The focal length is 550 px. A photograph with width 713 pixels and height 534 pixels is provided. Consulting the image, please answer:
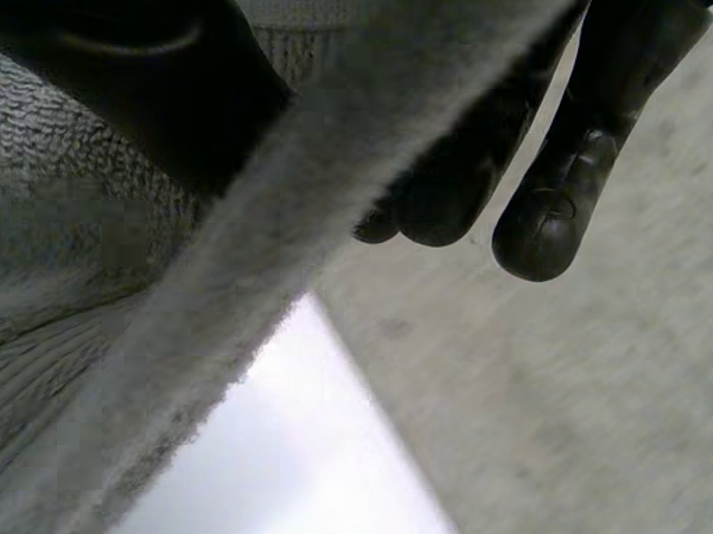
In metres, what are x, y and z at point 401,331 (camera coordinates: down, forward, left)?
(0.074, 0.622, -0.051)

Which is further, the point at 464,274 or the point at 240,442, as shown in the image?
the point at 464,274

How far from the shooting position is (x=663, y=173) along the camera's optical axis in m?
0.50

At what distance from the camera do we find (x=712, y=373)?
0.49m

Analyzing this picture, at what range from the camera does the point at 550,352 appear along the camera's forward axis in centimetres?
54.9

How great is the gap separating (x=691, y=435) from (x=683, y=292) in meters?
0.13

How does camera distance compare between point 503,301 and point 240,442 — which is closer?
point 240,442

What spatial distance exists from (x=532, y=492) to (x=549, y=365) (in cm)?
13.6

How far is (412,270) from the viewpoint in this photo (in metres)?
0.62

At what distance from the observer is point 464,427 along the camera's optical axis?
0.59 meters

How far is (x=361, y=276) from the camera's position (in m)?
0.64

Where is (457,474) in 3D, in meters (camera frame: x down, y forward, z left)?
(0.229, 0.595, -0.111)

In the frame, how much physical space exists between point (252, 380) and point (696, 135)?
17.96 inches

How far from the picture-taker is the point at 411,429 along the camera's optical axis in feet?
2.03

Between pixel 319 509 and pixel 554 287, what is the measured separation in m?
0.31

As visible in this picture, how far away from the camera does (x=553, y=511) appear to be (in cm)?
54.9

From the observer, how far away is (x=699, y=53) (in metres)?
0.49

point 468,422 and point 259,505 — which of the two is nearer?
point 259,505

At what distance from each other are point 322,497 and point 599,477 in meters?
0.28

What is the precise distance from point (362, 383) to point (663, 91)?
0.43 m

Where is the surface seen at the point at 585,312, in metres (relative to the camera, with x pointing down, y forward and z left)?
(0.045, 0.534, -0.225)
